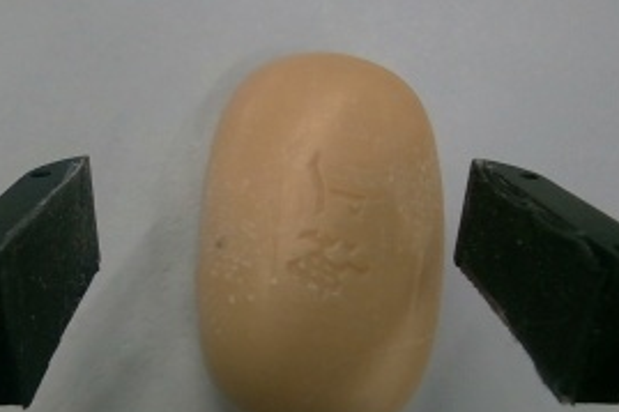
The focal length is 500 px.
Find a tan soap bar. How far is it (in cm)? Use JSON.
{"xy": [323, 231], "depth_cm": 10.9}
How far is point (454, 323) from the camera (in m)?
0.133
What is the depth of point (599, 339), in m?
0.071
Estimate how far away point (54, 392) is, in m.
0.125
